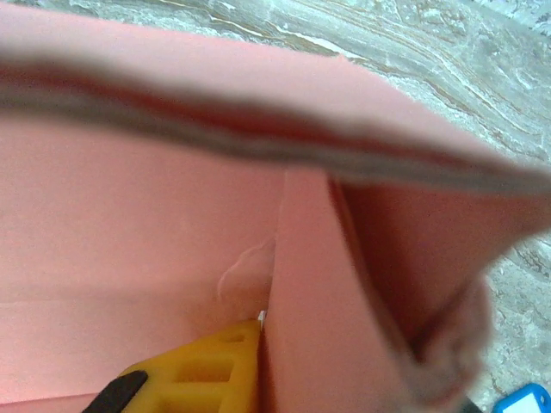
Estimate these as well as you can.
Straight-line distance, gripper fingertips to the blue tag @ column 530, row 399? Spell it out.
twenty-two centimetres
